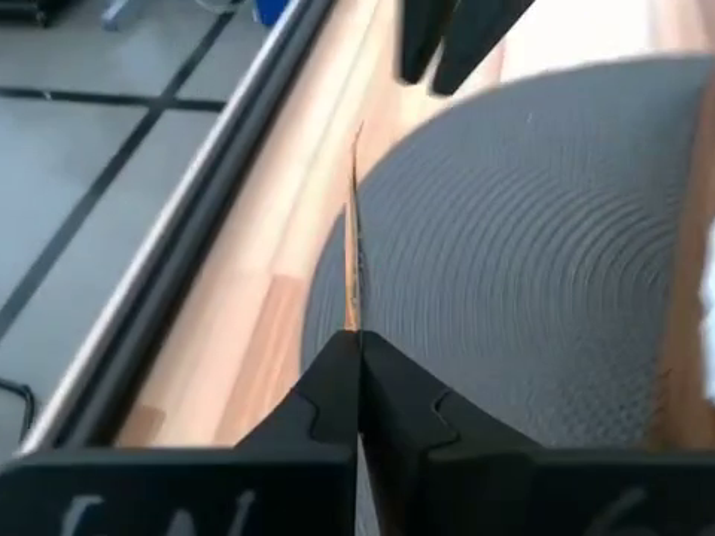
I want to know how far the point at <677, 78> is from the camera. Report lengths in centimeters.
29.0 cm

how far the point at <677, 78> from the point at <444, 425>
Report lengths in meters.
0.310 m

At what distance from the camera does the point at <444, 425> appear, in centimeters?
6.5 cm

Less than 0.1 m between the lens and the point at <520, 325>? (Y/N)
N

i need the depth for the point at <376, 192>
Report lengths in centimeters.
25.6 cm

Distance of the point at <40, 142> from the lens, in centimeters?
168.5 cm

